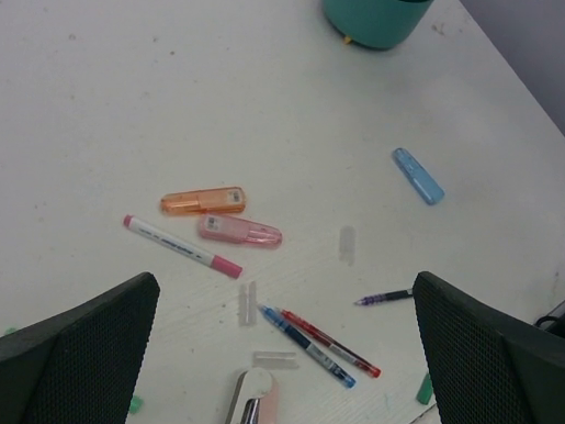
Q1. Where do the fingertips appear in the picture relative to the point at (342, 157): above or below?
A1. Below.

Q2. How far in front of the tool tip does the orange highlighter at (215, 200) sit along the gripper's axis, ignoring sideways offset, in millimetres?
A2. 235 mm.

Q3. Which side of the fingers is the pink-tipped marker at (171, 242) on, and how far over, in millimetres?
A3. Left by 117 mm.

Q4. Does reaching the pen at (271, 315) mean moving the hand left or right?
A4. Left.

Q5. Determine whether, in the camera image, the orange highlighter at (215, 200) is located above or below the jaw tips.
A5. Above.

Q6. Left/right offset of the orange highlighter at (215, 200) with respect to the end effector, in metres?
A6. Left by 0.080 m.

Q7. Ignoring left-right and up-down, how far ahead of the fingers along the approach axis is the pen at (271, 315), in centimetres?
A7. 13.5 cm.

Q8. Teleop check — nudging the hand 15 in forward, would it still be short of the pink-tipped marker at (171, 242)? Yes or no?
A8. No.

